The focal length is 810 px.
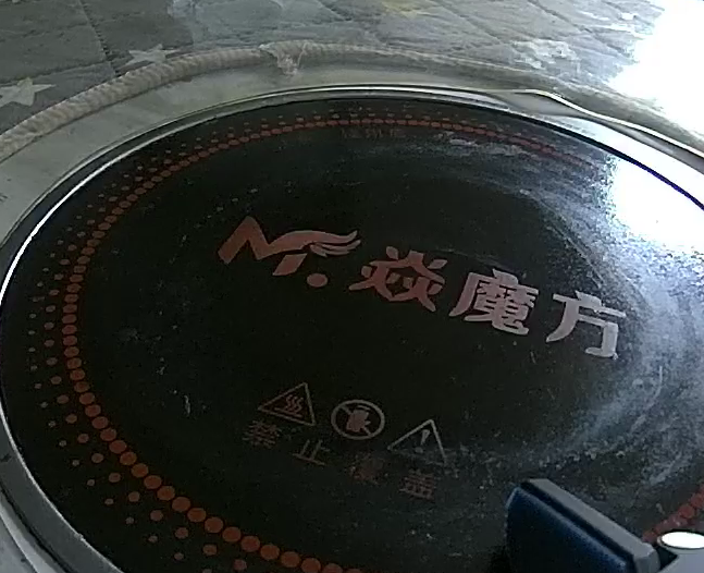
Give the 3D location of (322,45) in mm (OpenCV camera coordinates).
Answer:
(-11, -104, 340)

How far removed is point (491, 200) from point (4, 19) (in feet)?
0.875

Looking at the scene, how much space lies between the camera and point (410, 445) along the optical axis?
173 mm

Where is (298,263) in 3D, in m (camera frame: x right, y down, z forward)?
(-0.015, -0.006, 0.222)

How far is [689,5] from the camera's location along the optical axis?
0.440 m

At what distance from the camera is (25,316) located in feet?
0.644

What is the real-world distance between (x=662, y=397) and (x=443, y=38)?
22.0cm

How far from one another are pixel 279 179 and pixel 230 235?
3.5 cm

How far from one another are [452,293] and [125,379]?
0.289 feet

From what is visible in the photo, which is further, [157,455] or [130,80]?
[130,80]

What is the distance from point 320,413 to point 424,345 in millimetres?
35

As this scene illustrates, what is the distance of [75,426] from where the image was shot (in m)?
0.168

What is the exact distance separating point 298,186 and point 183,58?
0.112 metres

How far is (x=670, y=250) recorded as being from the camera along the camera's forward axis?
239 mm

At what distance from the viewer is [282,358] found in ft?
0.628

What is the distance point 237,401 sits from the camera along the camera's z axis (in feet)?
0.589

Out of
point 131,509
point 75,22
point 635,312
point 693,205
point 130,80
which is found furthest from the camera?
point 75,22

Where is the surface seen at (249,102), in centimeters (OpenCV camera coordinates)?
(-3.7, -6.8, 29.6)

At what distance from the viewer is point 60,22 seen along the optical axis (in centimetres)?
36.1

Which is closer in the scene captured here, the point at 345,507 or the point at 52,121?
the point at 345,507

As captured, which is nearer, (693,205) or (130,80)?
(693,205)

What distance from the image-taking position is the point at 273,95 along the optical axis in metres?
0.303

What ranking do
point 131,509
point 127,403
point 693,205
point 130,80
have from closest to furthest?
point 131,509 < point 127,403 < point 693,205 < point 130,80
